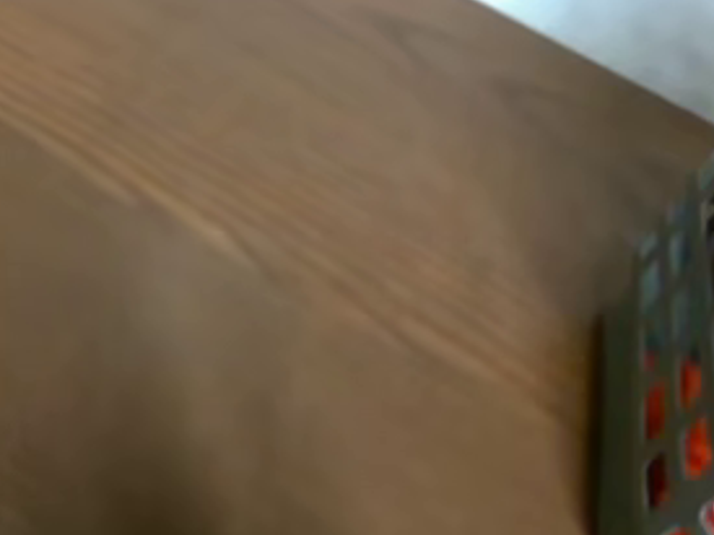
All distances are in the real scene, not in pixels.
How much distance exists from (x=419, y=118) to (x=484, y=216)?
7.6 centimetres

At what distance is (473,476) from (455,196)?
0.168 metres

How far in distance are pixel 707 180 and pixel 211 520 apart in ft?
0.847

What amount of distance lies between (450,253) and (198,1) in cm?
21.1

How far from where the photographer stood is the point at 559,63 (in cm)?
63.4

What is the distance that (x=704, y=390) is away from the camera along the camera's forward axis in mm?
319

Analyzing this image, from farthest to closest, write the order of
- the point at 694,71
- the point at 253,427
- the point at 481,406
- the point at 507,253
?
the point at 694,71 → the point at 507,253 → the point at 481,406 → the point at 253,427

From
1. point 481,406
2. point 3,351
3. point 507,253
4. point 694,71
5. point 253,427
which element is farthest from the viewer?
point 694,71

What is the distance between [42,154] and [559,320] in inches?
10.42

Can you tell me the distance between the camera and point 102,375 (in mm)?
306

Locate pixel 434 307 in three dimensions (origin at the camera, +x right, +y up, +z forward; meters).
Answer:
(0.034, -0.018, 0.410)

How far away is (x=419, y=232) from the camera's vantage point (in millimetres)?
440

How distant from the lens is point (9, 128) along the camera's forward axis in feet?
1.177

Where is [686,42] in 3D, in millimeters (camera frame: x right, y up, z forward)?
(230, 161, 634)

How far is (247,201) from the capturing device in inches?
15.71

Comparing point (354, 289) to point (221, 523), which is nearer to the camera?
point (221, 523)

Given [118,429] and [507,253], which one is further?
[507,253]

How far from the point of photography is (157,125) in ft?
1.324

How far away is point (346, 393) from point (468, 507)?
6.3 centimetres

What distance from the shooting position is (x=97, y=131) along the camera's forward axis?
15.06 inches

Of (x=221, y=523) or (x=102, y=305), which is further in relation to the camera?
(x=102, y=305)

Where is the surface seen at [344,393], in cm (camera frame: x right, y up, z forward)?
(-0.7, -5.1, 35.4)

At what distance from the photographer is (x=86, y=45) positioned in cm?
41.8
